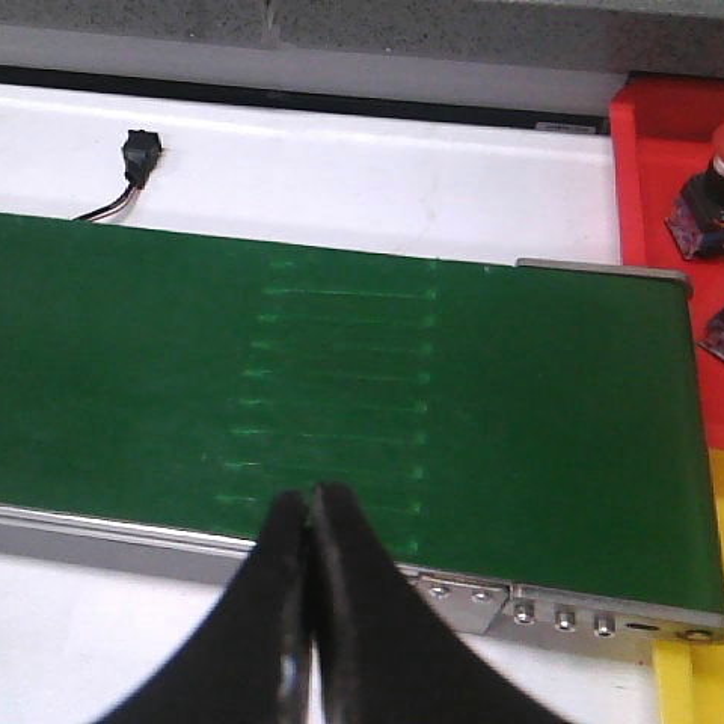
Q1. need to line up on the red tray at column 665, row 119, how much each way
A1. 219 millimeters right, then 38 millimeters up

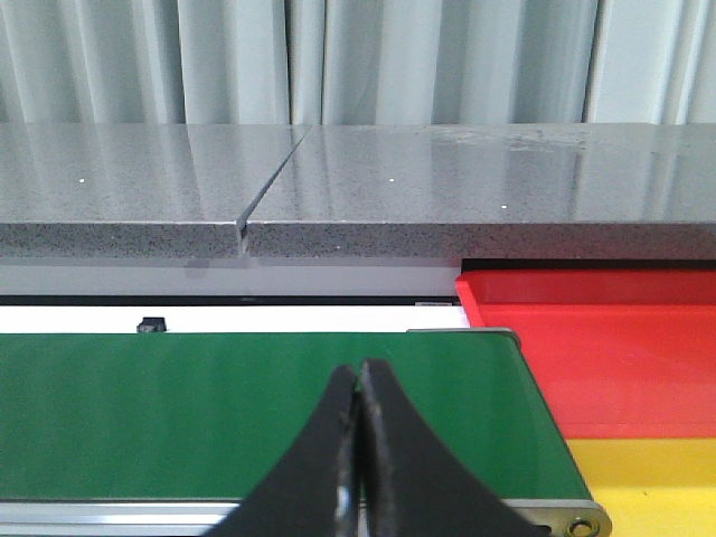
Q2. need to line up on the yellow strip, how much each way
A2. 181 millimeters right, then 183 millimeters down

